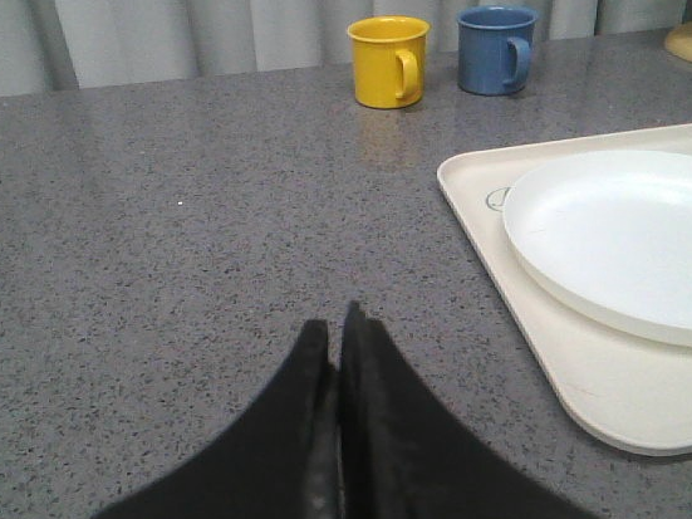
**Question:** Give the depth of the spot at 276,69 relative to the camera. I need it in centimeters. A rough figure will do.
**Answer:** 69 cm

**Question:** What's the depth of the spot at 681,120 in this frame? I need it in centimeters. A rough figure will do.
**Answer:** 52 cm

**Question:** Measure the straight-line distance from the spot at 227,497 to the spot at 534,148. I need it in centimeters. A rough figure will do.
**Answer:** 45 cm

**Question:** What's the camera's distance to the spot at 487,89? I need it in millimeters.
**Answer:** 589 mm

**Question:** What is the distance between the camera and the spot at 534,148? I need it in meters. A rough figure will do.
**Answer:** 0.47 m

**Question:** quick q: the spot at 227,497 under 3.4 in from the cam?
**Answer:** Yes

